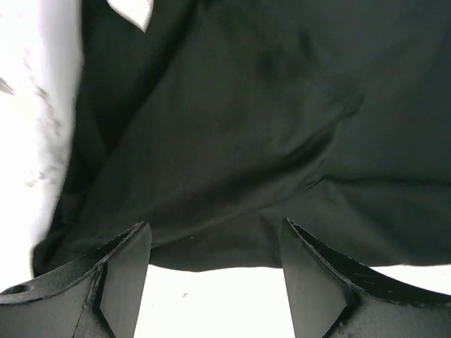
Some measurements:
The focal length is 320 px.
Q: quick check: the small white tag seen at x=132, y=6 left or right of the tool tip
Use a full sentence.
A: To grasp the small white tag seen at x=132, y=6, the jaws have to slide left.
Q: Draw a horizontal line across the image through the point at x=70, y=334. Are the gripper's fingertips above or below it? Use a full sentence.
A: The gripper's fingertips appear above the point at x=70, y=334 in the image.
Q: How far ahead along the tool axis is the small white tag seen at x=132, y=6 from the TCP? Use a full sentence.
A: Looking down the gripper's axis, the fingertips are behind the small white tag seen at x=132, y=6 by 0.091 m.
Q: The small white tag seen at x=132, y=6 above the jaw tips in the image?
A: Yes.
